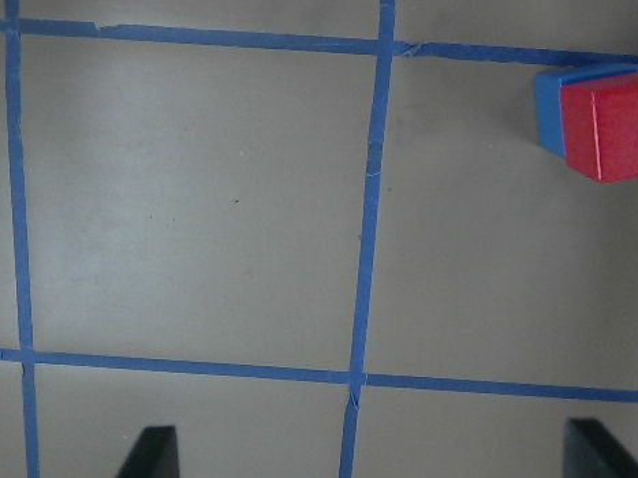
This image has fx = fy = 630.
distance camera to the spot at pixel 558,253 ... 44.3 centimetres
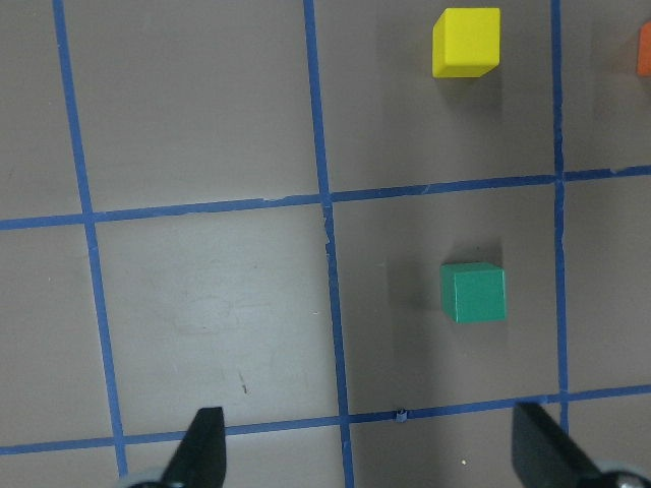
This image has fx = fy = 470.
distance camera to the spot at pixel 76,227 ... 47.4 centimetres
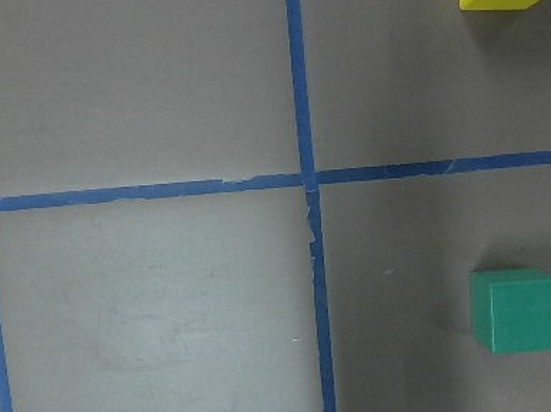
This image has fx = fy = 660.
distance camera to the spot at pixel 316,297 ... 48.6 centimetres
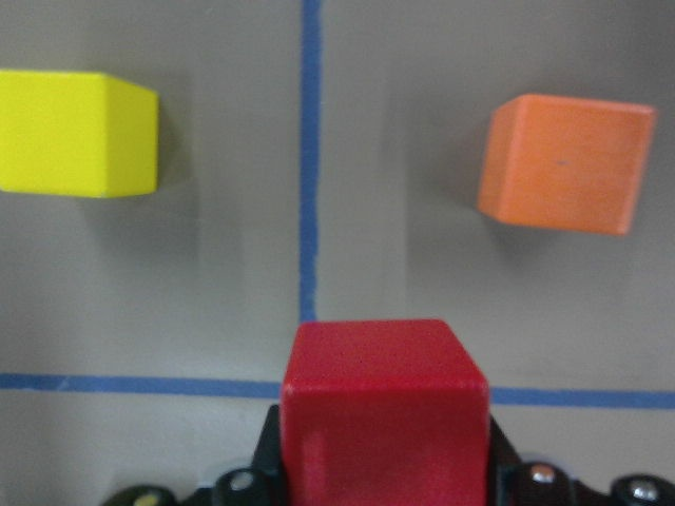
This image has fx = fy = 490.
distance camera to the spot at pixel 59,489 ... 28.5 centimetres
